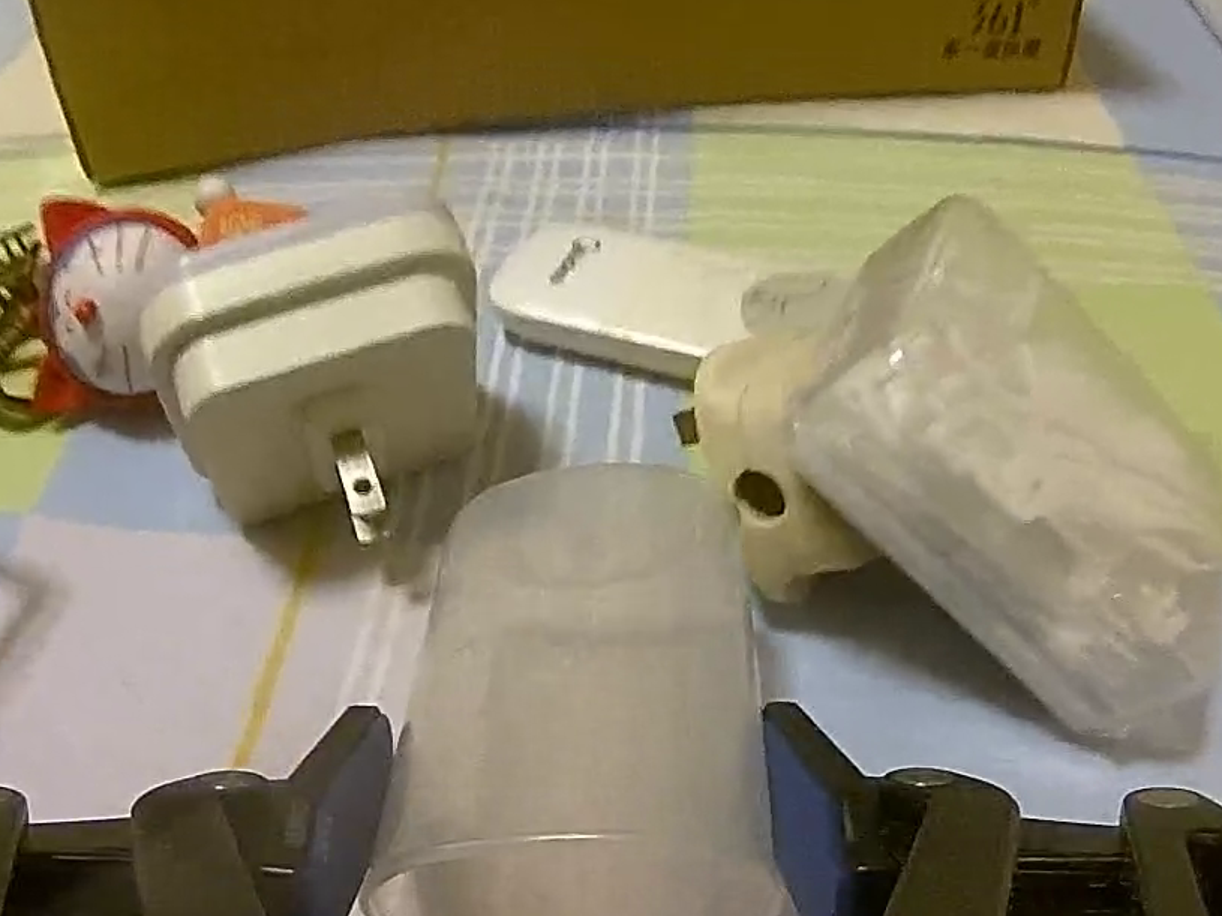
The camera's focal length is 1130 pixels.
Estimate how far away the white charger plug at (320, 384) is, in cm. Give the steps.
Physical span ≈ 5.6 cm
Opposite edges: (176, 427), (472, 339)
Span in the image = √((472 − 176)² + (427 − 339)²) = 309 px
Depth = focal length × physical span ÷ span in the image = 1130 × 5.6 ÷ 309 = 20.5 cm
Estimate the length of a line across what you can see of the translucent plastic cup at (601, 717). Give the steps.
Physical span ≈ 4.2 cm
Opposite edges: (402, 741), (756, 700)
Span in the image = √((756 − 402)² + (741 − 700)²) = 356 px
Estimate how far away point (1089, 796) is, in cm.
17.7
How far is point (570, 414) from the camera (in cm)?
25.4
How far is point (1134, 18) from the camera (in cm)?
40.7
